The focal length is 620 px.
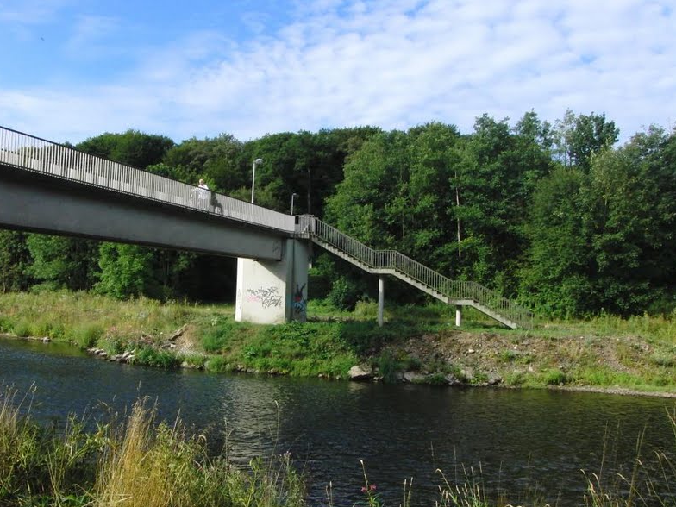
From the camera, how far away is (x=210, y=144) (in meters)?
74.1

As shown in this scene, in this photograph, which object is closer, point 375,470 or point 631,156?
point 375,470

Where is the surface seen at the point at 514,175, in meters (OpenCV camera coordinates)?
(12.92, -5.73, 46.89)

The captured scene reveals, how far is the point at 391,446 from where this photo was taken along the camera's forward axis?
16.1m

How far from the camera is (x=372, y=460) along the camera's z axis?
47.9ft

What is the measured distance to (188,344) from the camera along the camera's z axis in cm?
3323

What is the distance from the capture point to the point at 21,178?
778 inches

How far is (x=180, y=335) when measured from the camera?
34.2 meters

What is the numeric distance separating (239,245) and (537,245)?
19288mm

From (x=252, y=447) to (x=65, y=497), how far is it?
8757 mm

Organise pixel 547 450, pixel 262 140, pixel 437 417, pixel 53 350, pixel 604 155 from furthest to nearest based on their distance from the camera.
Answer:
pixel 262 140 → pixel 604 155 → pixel 53 350 → pixel 437 417 → pixel 547 450

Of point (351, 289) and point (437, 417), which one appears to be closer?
point (437, 417)

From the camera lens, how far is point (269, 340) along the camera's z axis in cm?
3204

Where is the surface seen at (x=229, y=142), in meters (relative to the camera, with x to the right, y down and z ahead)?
(-13.40, -13.69, 76.69)

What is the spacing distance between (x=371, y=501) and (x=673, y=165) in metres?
40.3

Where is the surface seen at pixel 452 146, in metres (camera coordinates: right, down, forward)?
(9.15, -8.63, 51.02)

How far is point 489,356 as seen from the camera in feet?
99.2

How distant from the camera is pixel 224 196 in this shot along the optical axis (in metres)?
31.5

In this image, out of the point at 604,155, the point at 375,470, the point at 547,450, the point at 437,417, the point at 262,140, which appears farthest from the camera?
the point at 262,140

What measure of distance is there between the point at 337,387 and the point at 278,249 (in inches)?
483

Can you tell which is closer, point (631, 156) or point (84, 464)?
point (84, 464)

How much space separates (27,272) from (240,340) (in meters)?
39.0

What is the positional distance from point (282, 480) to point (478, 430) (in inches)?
403
